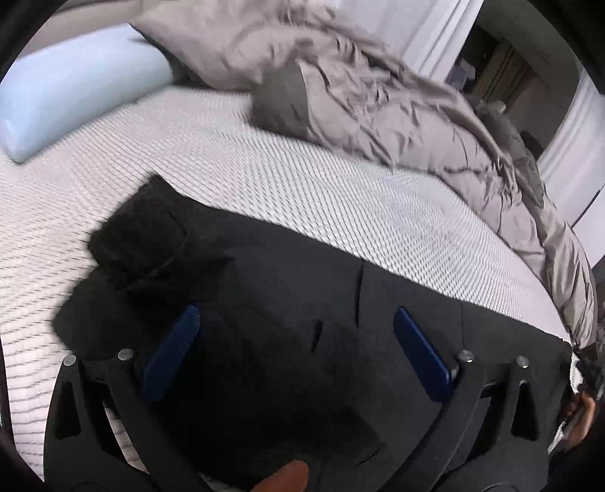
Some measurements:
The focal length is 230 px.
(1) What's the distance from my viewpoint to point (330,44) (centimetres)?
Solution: 42.1 cm
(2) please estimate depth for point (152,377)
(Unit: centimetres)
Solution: 6.5 cm
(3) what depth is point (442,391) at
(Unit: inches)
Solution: 2.4 in
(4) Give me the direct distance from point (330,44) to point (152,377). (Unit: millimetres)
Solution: 662 mm
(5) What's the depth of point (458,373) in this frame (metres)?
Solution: 0.064 m
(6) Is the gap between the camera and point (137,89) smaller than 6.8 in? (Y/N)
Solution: N
